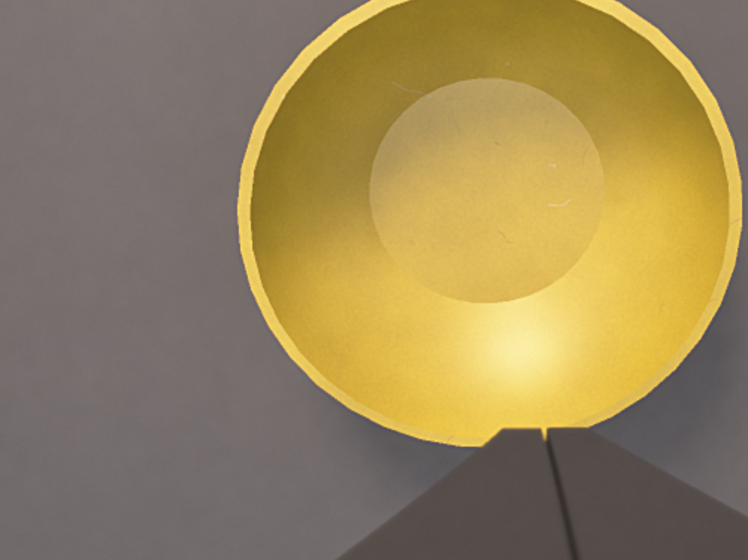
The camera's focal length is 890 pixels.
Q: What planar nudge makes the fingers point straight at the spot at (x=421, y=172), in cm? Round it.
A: 2 cm to the left, then 1 cm up.
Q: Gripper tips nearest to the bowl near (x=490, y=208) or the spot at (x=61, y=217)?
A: The bowl near (x=490, y=208).
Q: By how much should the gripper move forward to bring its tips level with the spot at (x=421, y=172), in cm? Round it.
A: 13 cm.
